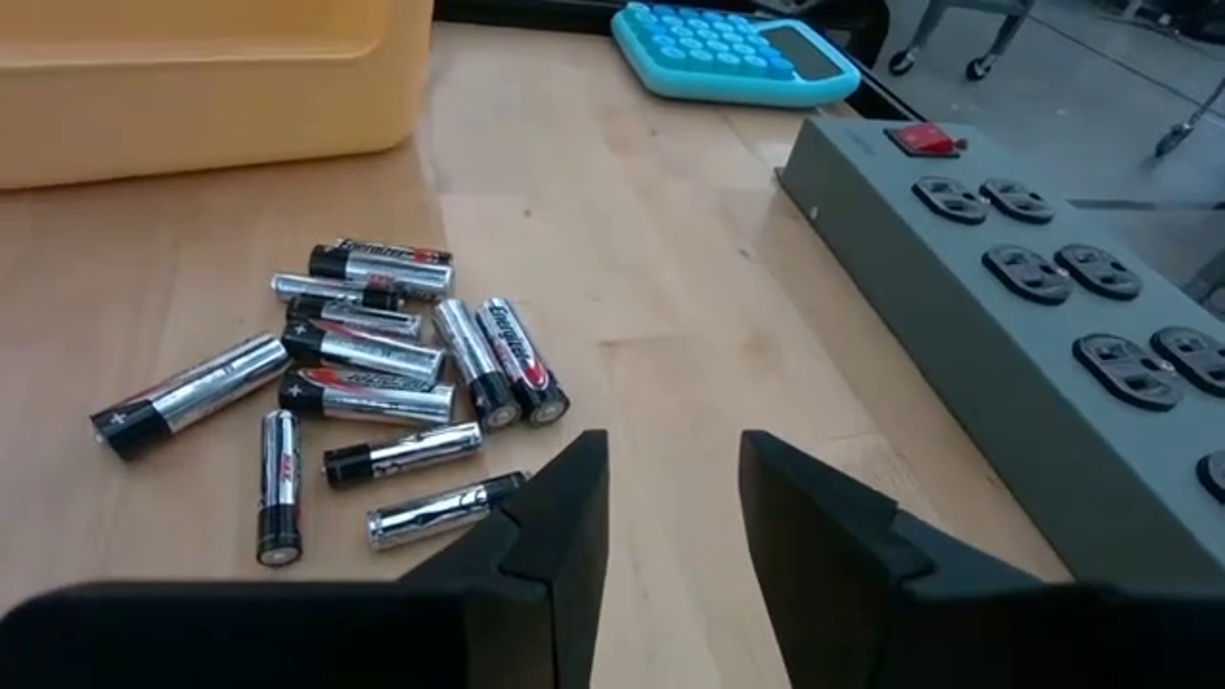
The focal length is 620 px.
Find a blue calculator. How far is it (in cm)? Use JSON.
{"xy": [709, 56], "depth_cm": 38.0}
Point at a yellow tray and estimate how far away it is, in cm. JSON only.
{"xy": [155, 87], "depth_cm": 21.4}
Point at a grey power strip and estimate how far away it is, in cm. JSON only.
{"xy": [1095, 456], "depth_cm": 18.5}
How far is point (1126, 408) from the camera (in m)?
0.194
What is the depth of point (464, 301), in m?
0.230
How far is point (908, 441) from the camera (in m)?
0.222
